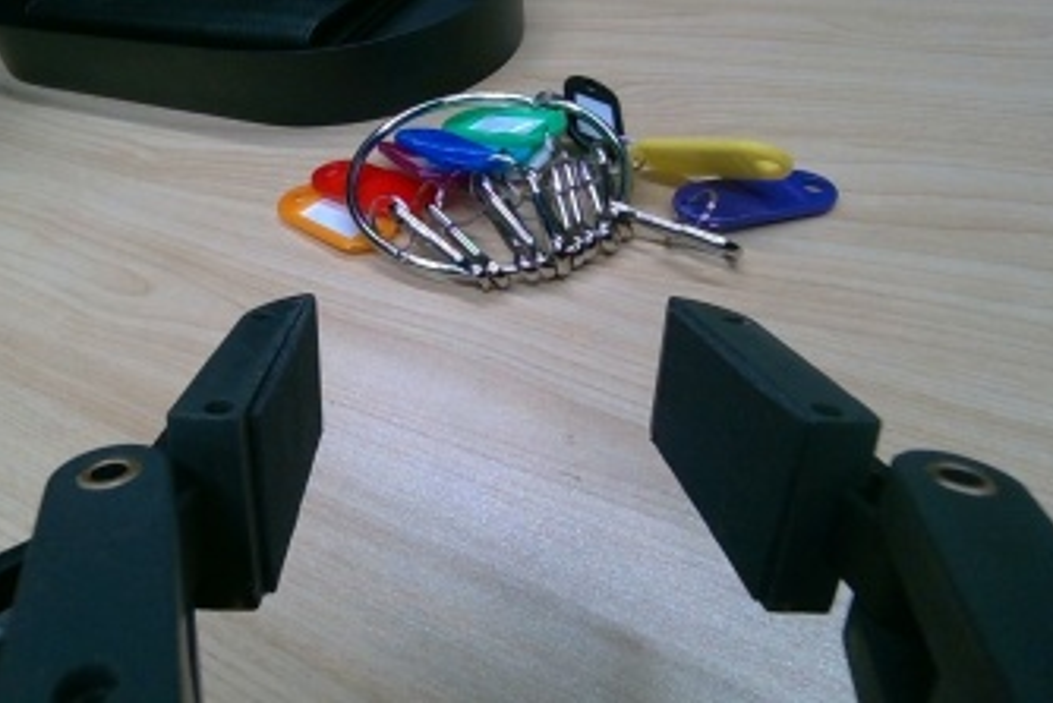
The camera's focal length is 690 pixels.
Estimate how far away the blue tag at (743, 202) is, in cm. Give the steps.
Actual size: about 4.7 cm
Endpoints: (676, 210), (836, 193)
Size in the image = sqrt((836 - 676)^2 + (210 - 193)^2) = 161 px
Depth = focal length * actual size / size in the image = 690 * 4.7 / 161 = 20.1 cm
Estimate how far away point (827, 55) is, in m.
0.26
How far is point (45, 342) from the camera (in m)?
0.20
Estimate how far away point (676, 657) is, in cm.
11.9
